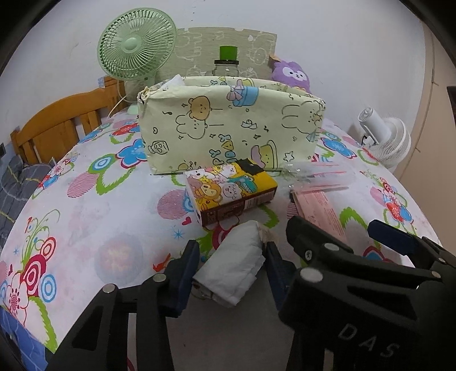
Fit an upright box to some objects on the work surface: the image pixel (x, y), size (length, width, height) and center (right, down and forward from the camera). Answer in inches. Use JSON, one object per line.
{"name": "colorful cartoon box", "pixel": [216, 193], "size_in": [2.8, 1.9, 1.0], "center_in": [0.0, 0.2, 6.3]}

